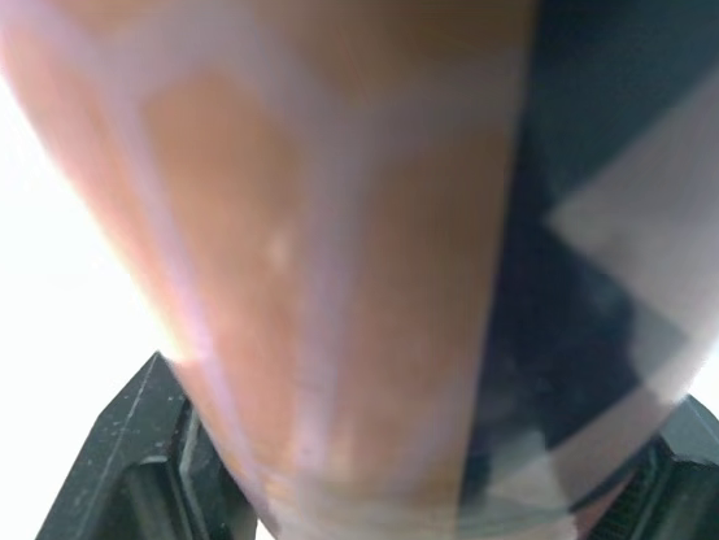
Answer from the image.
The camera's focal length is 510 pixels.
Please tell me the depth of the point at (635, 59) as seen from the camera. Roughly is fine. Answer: 0.04 m.
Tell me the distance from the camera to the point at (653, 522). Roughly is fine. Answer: 0.07 m.
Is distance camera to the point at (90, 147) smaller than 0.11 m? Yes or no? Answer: Yes.
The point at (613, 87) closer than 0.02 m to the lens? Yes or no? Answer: No.
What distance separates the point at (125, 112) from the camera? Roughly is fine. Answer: 0.04 m.
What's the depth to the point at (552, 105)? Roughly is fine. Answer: 0.04 m.
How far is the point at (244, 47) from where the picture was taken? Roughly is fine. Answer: 0.04 m.
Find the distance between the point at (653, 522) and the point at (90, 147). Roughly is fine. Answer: 0.08 m.
